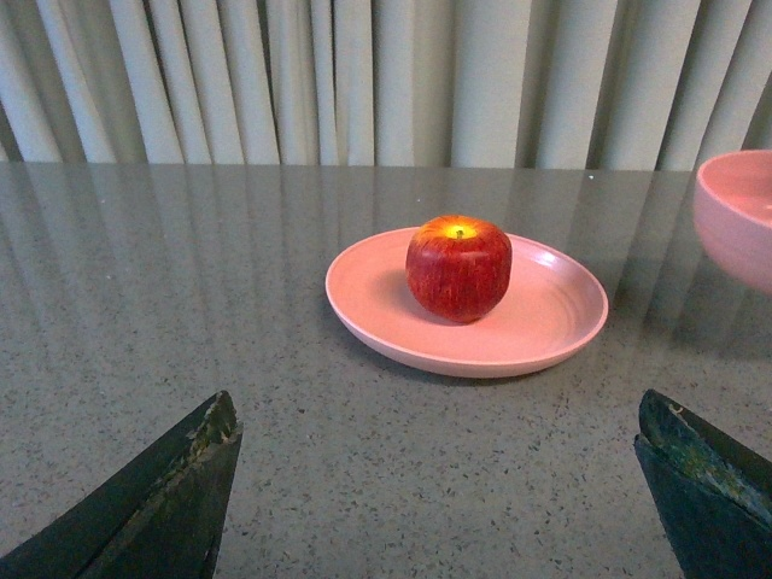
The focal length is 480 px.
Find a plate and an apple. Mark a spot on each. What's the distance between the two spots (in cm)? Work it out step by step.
Plate: at (553, 308), depth ~ 35.1 cm
Apple: at (460, 253), depth ~ 29.9 cm
Offset in the image plane ~ 8.4 cm
Depth offset = 35.1 - 29.9 = 5.2 cm
Distance = sqrt(offset in the image plane**2 + depth offset**2) = sqrt(8.4**2 + 5.2**2) = 9.9 cm
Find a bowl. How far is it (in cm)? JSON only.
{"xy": [721, 235], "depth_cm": 27.2}
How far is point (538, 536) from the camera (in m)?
0.200
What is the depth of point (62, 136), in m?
0.712
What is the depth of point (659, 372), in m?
0.301
